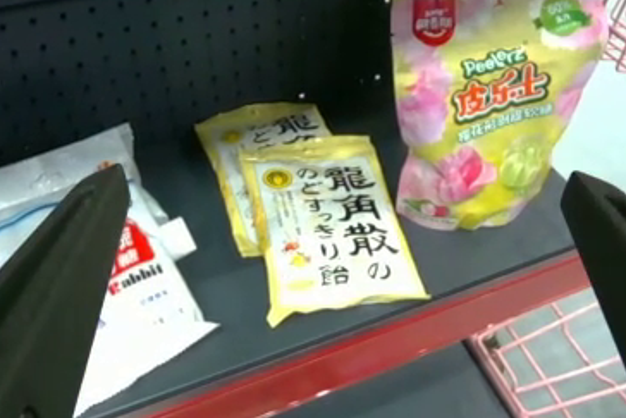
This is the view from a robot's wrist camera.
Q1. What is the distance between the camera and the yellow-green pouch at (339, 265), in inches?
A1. approx. 18.2 in

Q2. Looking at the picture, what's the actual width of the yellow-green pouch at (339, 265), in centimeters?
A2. approx. 12.1 cm

